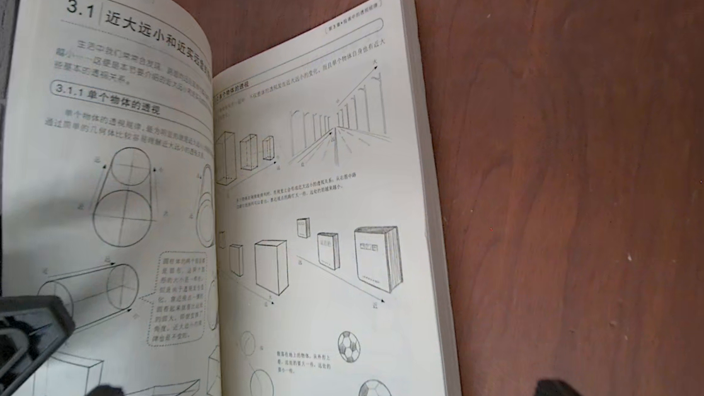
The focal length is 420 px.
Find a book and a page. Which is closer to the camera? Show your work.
Book: pixel (282, 309), depth ≈ 27.0 cm
Page: pixel (109, 88), depth ≈ 21.9 cm
Comparison: 21.9 < 27.0
Closer: page
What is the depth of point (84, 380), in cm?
21.1
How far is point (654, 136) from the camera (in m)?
0.174
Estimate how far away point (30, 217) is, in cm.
20.3
